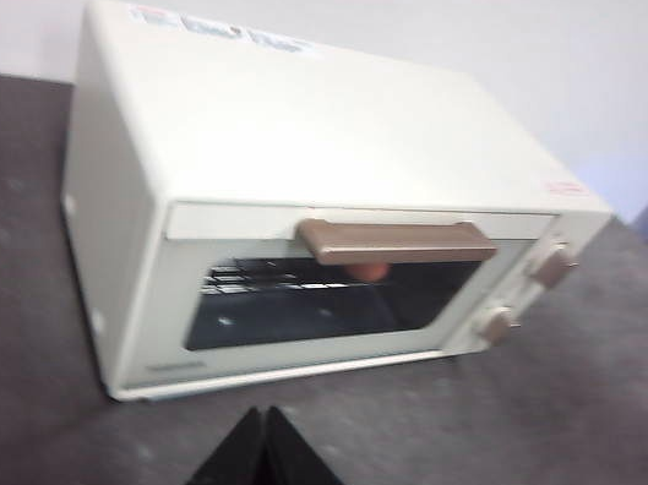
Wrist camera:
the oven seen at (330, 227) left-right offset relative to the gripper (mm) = 35 to the right
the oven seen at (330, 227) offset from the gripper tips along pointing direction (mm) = 199
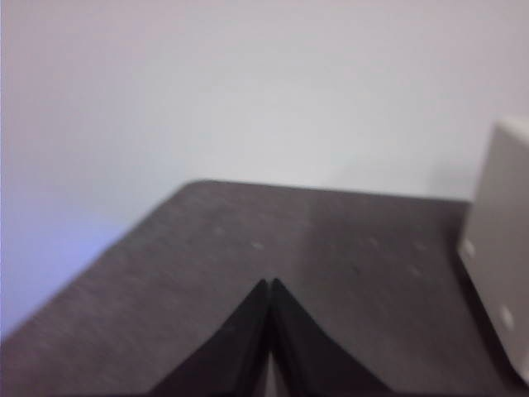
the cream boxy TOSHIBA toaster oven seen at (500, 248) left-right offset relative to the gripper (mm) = 221 to the right
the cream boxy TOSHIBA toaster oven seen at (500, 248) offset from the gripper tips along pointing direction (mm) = 220
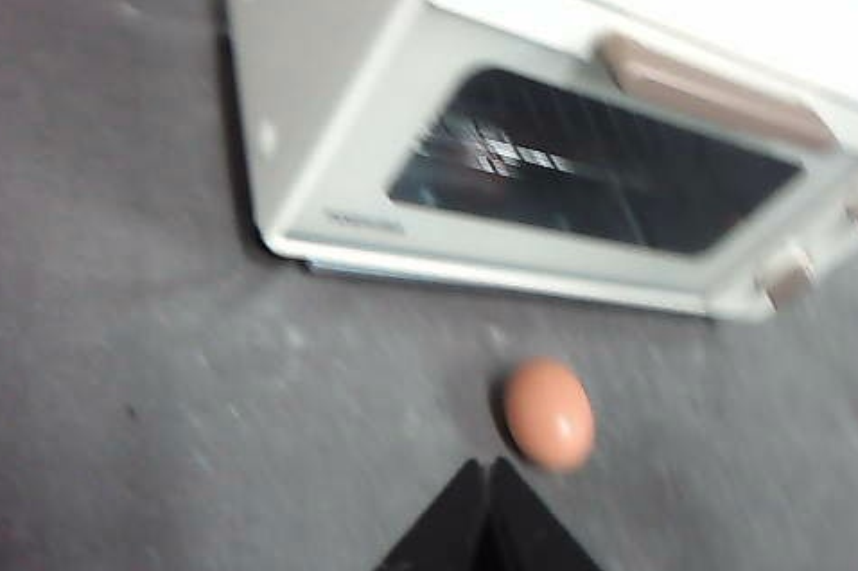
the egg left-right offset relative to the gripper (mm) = 29 to the right
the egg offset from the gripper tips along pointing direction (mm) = 257
